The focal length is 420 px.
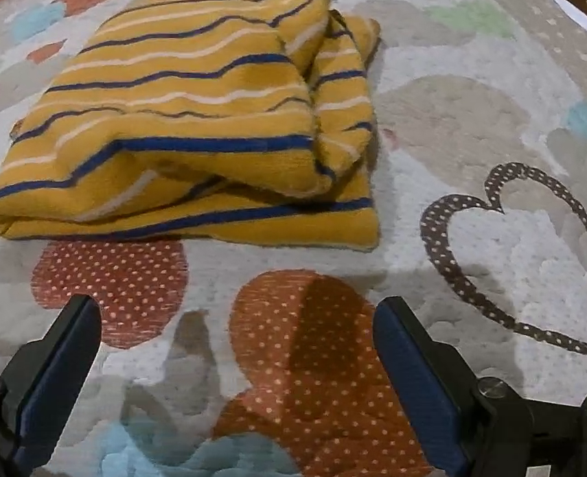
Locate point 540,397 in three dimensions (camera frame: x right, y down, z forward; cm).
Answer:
(10.3, 6.7, 14.5)

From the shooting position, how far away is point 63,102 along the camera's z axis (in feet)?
0.676

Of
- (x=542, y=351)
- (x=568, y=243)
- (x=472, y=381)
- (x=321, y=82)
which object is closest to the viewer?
(x=472, y=381)

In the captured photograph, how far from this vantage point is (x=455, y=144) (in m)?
0.235

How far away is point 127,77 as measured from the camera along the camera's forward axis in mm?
217

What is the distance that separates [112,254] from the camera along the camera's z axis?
0.197 m

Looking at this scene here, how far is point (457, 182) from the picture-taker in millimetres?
217

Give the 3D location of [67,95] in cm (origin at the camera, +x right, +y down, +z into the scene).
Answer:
(-13.1, -8.2, 21.2)

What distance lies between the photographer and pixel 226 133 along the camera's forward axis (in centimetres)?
15.0

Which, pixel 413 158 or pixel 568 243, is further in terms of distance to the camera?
pixel 413 158

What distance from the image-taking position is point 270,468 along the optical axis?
5.76 inches

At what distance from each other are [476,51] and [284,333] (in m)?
0.276

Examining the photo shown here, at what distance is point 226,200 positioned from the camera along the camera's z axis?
0.186m

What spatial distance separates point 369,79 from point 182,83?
140 mm

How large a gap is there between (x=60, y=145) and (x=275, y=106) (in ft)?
0.349

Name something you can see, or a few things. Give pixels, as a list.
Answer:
- garment (203,119)

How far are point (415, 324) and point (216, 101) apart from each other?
0.144 m

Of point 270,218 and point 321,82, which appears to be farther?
point 321,82
